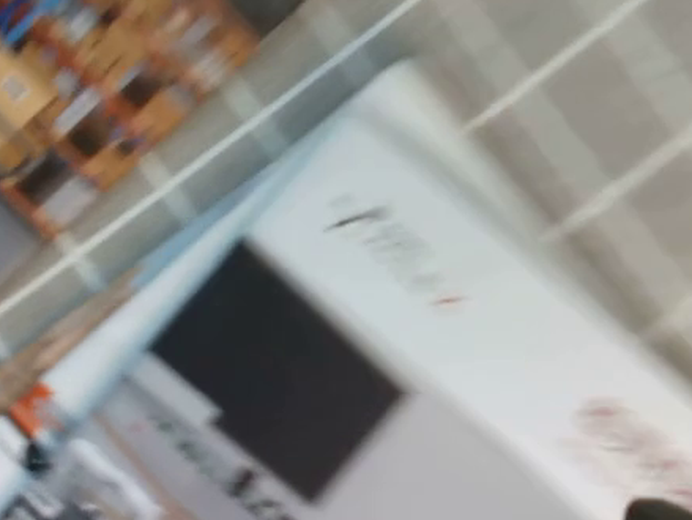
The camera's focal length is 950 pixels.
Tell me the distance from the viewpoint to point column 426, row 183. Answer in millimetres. 324
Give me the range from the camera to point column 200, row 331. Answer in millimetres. 319
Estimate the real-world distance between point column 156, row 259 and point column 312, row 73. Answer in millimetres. 86
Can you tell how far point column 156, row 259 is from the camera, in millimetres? 333
